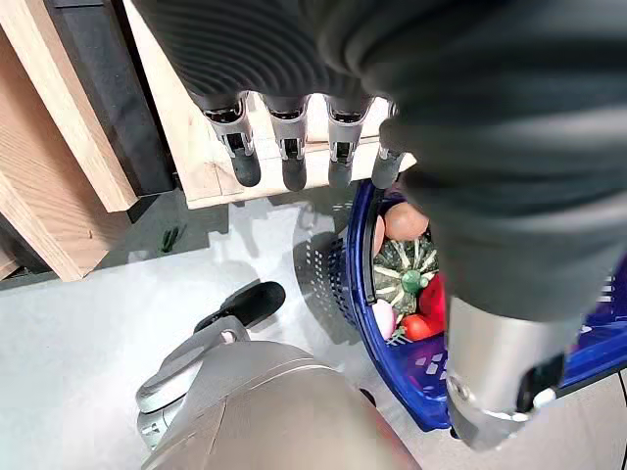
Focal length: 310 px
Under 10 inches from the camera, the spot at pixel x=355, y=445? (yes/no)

yes

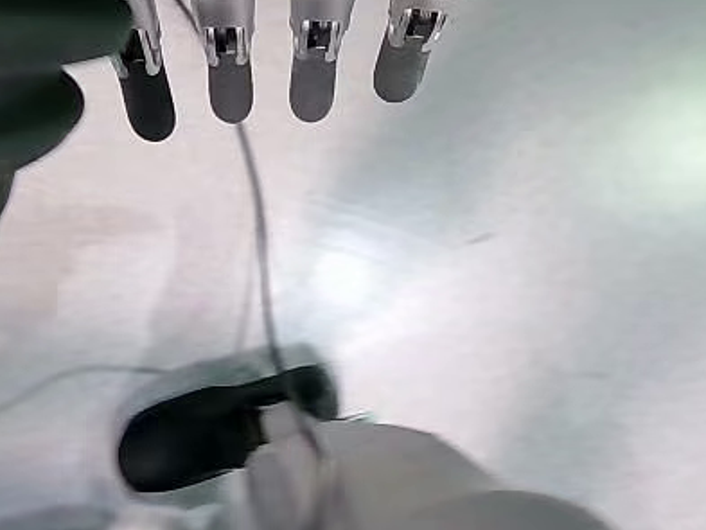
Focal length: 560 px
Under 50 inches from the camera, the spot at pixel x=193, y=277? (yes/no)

yes

